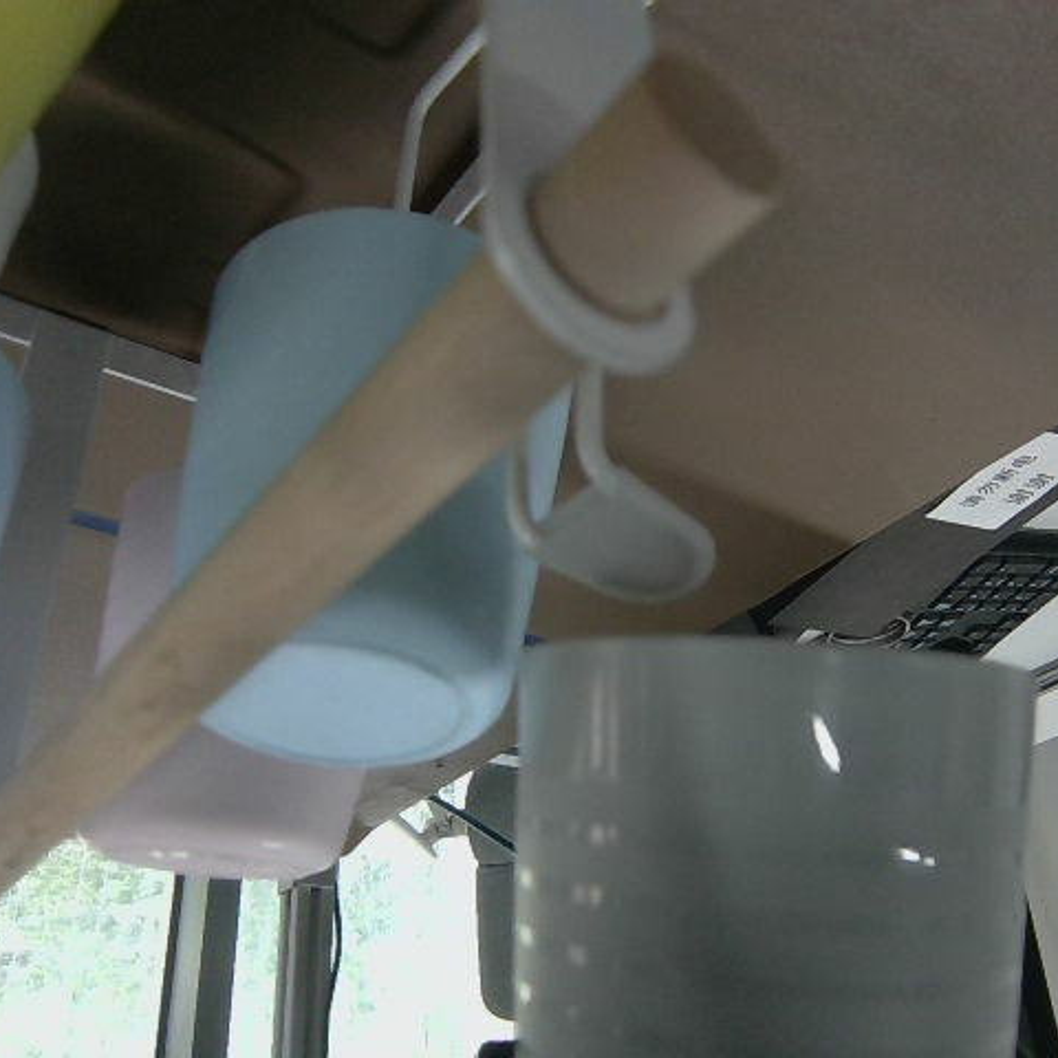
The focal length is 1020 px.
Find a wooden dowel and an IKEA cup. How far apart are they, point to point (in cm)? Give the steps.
Wooden dowel: pixel (351, 508), depth ≈ 9.7 cm
IKEA cup: pixel (772, 862), depth ≈ 10.4 cm
Difference in the image plane ≈ 5.5 cm
Depth difference = 10.4 - 9.7 = 0.7 cm
Straight-line distance = sqrt(difference in the image plane^2 + depth difference^2) = sqrt(5.5^2 + 0.7^2) = 5.5 cm
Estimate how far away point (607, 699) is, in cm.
11.2
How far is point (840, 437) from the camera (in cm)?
39.9
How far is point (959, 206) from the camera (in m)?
0.305
